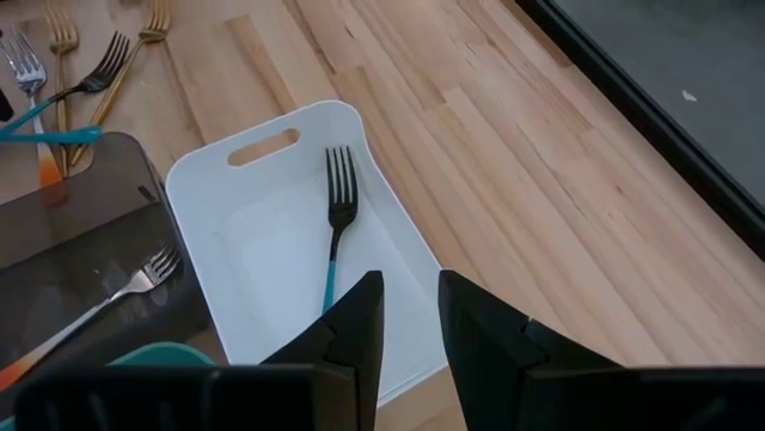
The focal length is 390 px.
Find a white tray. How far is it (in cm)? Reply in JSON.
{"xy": [251, 207], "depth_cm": 33.1}
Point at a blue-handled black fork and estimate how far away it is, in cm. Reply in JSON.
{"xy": [341, 172], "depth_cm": 32.9}
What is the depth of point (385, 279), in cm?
31.1
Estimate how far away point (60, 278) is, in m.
0.303
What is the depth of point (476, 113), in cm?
39.3
